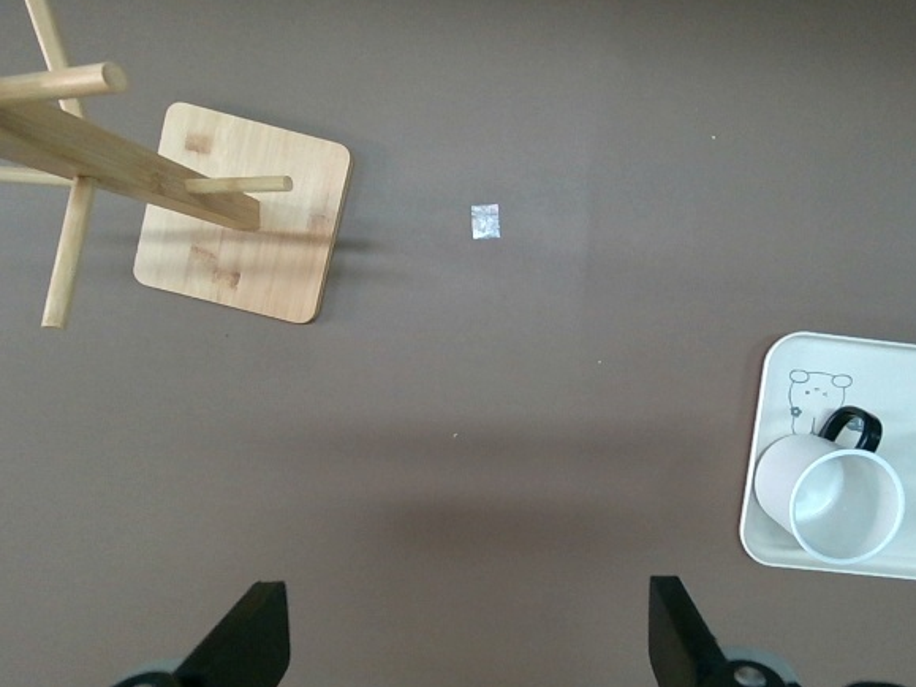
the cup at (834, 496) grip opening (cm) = 10
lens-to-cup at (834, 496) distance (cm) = 58
